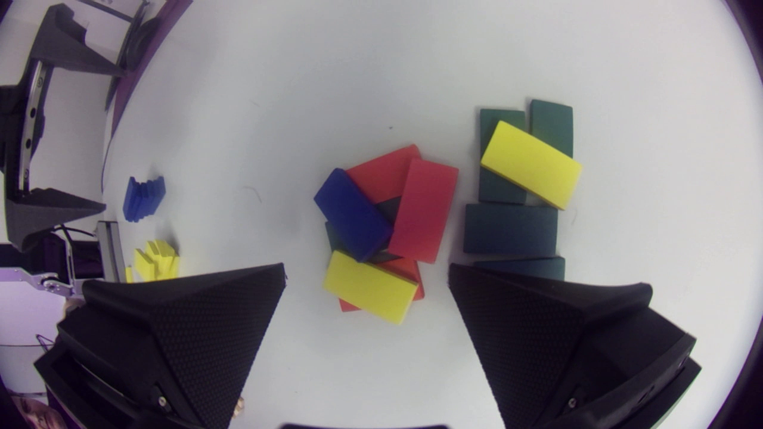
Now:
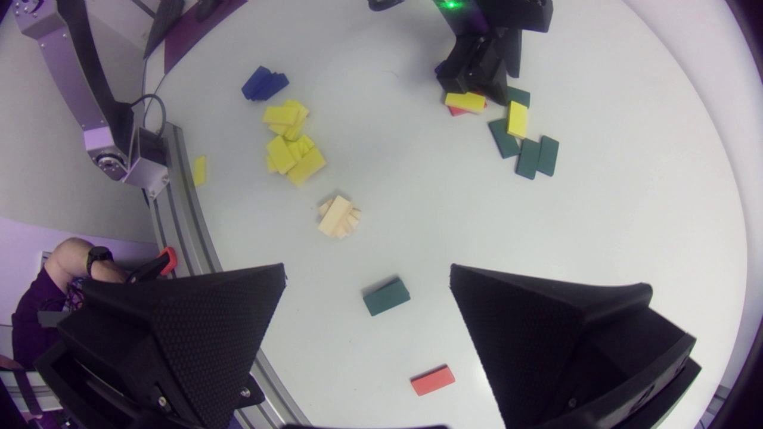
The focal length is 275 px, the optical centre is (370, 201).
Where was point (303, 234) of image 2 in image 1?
hidden
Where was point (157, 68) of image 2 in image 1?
[108, 127]
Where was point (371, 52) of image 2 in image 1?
[232, 141]
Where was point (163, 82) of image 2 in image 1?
[109, 149]
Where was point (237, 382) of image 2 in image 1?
on the gripper
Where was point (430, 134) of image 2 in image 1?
[306, 336]
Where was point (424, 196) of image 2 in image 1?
[305, 414]
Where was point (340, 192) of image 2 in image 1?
hidden
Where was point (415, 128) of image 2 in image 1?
[284, 319]
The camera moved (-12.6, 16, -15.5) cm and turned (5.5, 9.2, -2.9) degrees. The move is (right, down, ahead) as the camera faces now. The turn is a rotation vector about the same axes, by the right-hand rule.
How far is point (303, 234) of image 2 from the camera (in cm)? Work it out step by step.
Same point in image 1: hidden, so can't triangulate
Depth by eye ~ 29.1 cm
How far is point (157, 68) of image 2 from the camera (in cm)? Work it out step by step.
Same point in image 1: (108, 127)
Lens distortion: too large to triangulate
Depth by eye ~ 46.0 cm
